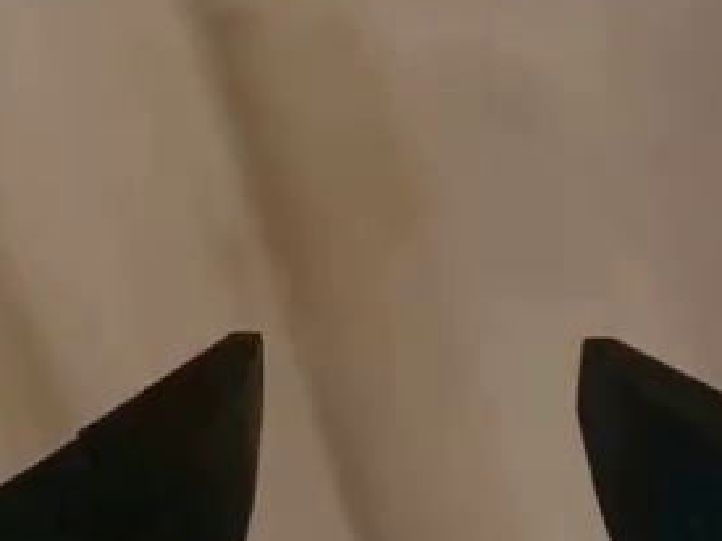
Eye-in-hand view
Query: Could you estimate how far pixel (366, 300) is from the camera? Use a full sentence.
Result: From where the picture was taken, pixel (366, 300) is about 0.223 m away.
Query: need distance pixel (631, 69) to pixel (500, 114)
Use a full sentence.
Result: Measured point to point, pixel (631, 69) and pixel (500, 114) are 0.035 m apart.
Query: Are the camera and pixel (631, 69) more than 0.3 m apart?
Result: no
Query: Tell me the distance from the camera to pixel (518, 195). Use a full sentence.
Result: From the look of it, pixel (518, 195) is 0.217 m from the camera.
Query: Give the depth of pixel (500, 114) relative to the camera. Use a full sentence.
Result: Relative to the camera, pixel (500, 114) sits at a depth of 0.214 m.
